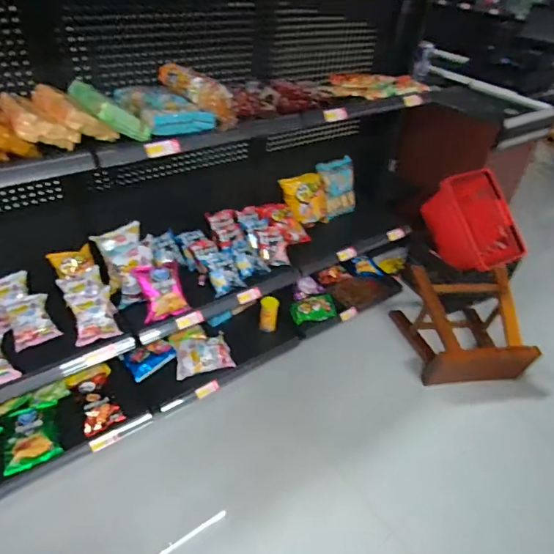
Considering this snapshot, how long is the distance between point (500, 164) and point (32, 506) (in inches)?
100.93

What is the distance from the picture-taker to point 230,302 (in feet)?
5.341

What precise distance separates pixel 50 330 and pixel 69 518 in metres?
0.631

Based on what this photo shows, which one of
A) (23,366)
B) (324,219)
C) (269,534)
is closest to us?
(23,366)

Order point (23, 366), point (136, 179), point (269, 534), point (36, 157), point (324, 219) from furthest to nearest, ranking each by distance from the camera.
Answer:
point (324, 219)
point (269, 534)
point (136, 179)
point (23, 366)
point (36, 157)

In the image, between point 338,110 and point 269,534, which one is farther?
point 269,534

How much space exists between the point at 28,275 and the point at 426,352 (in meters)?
1.561

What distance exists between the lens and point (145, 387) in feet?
5.529

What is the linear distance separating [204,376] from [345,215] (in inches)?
39.21

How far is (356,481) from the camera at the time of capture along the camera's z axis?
1841mm

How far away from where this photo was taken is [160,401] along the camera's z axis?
1.649 meters

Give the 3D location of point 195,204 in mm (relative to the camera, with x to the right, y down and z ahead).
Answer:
(-323, -286, 1750)

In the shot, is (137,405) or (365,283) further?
(365,283)

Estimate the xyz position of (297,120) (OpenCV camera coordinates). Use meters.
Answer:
(0.070, -0.542, 1.533)

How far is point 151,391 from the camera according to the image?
168.8cm

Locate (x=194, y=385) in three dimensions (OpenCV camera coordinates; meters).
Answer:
(-0.318, 0.417, 1.705)

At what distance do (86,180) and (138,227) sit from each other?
25.7 cm

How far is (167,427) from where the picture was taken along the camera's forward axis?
5.393 feet

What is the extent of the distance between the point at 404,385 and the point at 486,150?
1329 millimetres

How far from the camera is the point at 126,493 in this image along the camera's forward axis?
1.550 meters

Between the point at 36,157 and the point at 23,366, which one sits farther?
the point at 23,366

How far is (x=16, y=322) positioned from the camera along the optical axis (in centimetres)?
140.2

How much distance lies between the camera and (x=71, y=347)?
4.636 ft
